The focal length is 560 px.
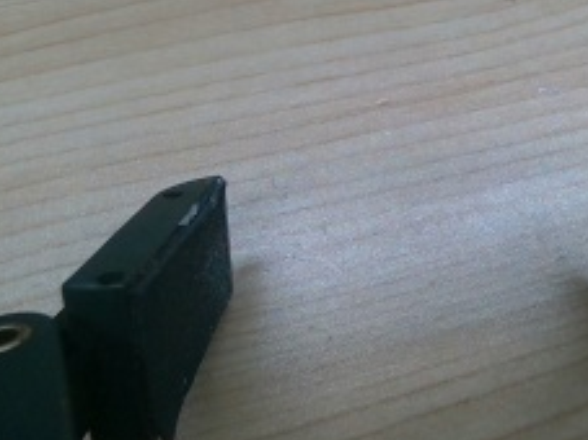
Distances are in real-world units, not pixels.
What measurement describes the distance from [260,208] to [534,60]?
7.5 centimetres

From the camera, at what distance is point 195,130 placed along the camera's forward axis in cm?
13.1

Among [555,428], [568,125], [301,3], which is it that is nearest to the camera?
[555,428]

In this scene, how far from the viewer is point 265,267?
0.116m

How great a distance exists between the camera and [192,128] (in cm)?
13.1

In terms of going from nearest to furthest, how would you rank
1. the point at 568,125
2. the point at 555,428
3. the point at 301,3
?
the point at 555,428 → the point at 568,125 → the point at 301,3

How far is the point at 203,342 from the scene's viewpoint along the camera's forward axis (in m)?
0.087

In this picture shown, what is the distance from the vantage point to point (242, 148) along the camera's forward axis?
12.8 centimetres

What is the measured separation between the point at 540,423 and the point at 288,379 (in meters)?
0.047

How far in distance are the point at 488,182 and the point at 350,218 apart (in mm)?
31

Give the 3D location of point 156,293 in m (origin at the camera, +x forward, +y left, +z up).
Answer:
(0.071, 0.016, -0.009)

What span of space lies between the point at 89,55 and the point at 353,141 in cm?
6.9

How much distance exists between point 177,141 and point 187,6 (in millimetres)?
41

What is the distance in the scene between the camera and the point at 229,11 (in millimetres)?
144

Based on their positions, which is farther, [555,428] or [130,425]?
[555,428]

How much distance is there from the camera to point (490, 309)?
0.355ft

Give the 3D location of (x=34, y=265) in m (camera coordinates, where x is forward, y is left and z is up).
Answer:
(0.122, 0.052, -0.009)

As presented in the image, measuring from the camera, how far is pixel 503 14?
5.33 inches

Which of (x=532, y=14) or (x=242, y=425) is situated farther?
(x=532, y=14)

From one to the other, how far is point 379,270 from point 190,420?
4.5 centimetres

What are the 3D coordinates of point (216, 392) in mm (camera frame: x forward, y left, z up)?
(108, 14, -32)

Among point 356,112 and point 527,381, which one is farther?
point 356,112

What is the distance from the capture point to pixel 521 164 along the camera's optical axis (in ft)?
0.390
